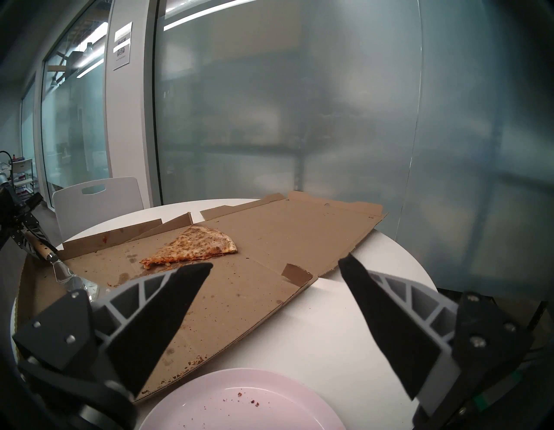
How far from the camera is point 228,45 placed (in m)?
0.895

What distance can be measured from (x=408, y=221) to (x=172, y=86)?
1.351 metres

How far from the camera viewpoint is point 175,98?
1099mm

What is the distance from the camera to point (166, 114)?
3.781ft

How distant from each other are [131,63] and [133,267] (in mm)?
1364

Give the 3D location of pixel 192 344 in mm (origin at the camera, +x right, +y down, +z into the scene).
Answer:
(-103, 169, 245)

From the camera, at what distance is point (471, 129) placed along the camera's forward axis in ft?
1.941

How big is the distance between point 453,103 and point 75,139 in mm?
2921

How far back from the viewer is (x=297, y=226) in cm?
62.0

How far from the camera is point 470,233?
679 millimetres

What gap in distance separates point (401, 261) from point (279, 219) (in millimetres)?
361

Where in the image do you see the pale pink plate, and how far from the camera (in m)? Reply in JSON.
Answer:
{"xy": [239, 402], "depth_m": 0.183}

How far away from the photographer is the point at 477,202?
2.105ft

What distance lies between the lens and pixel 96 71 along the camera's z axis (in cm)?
136.8

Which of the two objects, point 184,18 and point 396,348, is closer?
point 396,348

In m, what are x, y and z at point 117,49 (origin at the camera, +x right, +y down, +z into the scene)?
(-1.038, -1.071, 1.111)

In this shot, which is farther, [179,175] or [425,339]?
[179,175]

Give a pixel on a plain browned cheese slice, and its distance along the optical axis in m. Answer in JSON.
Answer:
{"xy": [192, 248], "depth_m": 0.457}

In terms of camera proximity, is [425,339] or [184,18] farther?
[184,18]
